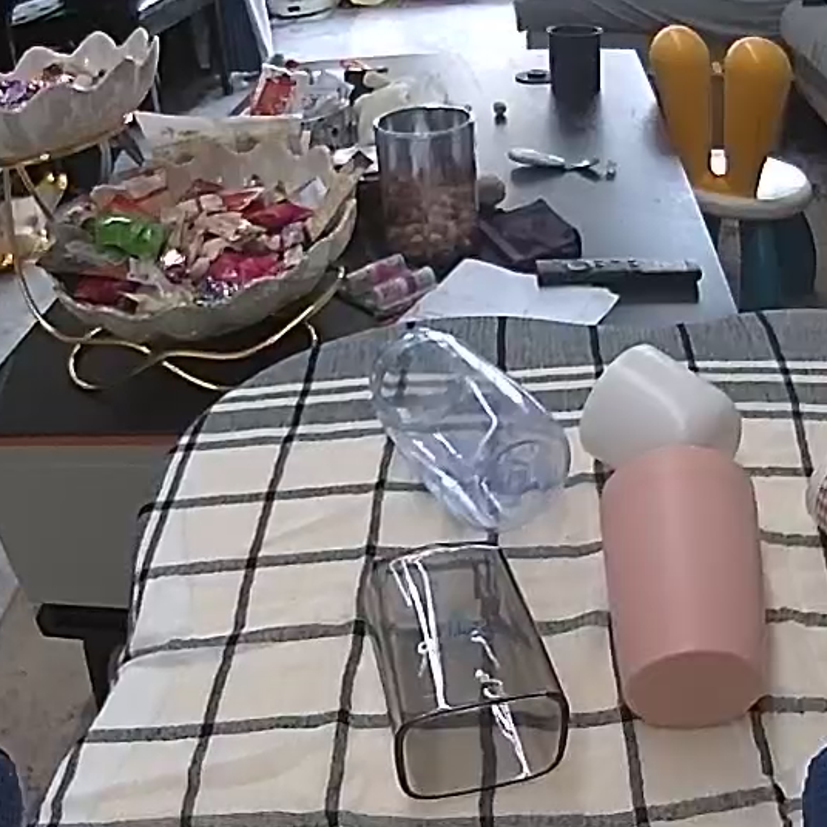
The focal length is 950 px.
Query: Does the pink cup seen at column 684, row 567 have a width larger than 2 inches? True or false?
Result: true
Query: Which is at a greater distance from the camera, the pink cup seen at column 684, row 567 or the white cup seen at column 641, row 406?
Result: the white cup
